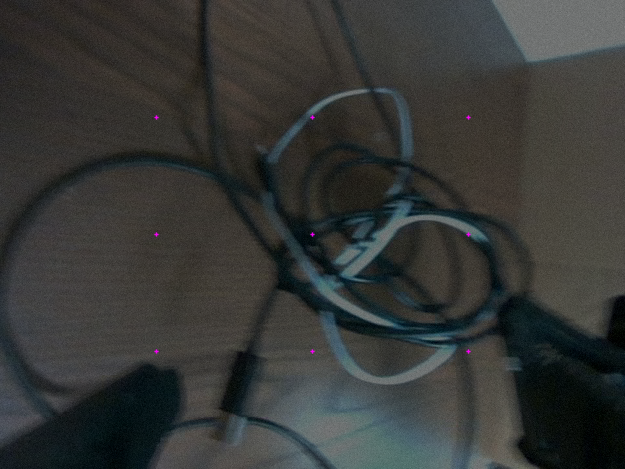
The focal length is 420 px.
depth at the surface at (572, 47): 76.1 cm
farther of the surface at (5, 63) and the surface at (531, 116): The surface at (531, 116)
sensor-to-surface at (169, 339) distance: 26.5 cm
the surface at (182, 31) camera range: 25.9 cm
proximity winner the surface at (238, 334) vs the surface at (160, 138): The surface at (160, 138)
